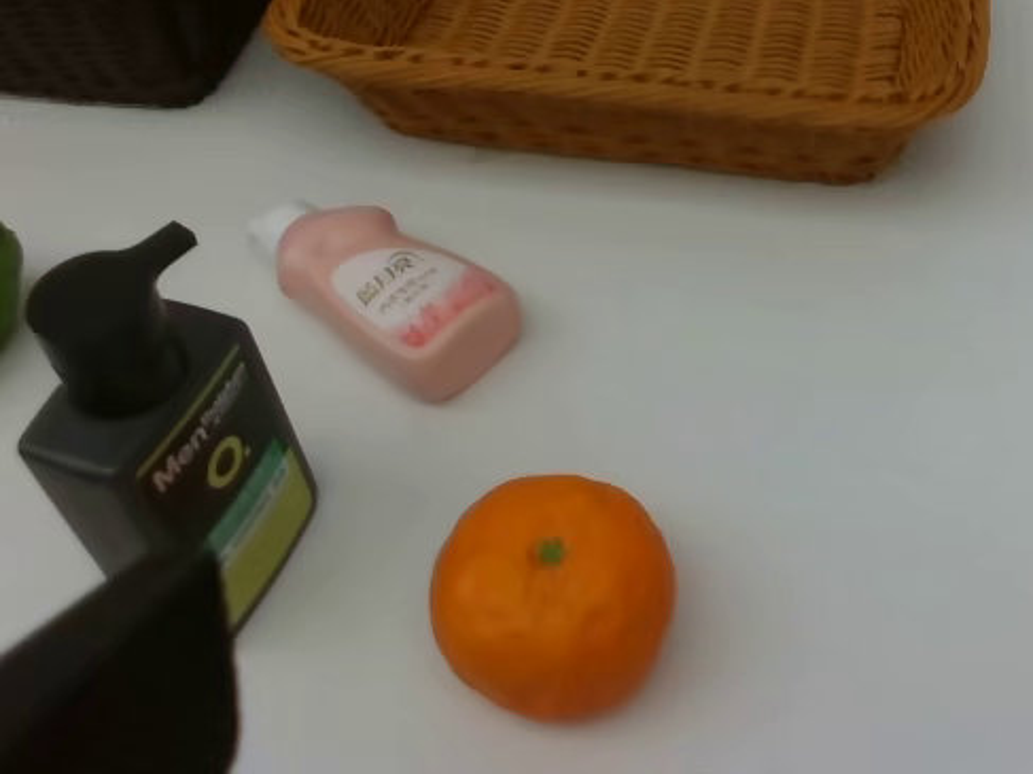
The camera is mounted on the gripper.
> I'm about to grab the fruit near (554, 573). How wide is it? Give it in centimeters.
7.0 cm
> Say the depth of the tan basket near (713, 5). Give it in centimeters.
62.5 cm
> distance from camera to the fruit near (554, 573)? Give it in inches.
14.3 in
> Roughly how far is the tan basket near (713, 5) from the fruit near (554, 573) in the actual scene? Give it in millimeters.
343 mm
